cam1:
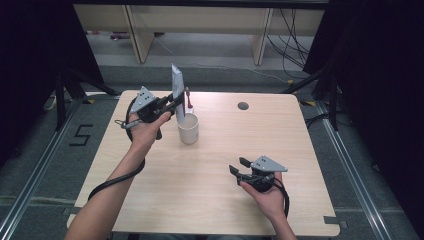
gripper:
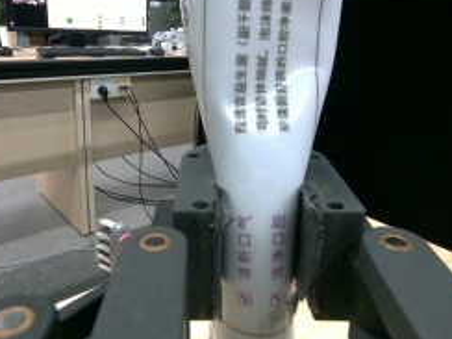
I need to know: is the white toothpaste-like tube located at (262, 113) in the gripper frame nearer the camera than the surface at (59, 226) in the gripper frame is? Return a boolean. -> True
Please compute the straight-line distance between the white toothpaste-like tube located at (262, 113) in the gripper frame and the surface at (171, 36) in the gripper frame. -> 208.4 cm
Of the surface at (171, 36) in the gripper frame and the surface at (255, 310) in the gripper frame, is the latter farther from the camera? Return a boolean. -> False
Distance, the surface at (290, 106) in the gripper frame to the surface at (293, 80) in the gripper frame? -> 0.5 cm
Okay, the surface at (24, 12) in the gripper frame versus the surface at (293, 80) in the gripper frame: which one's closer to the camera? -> The surface at (293, 80) in the gripper frame
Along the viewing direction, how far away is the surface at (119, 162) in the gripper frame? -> 238.1 cm
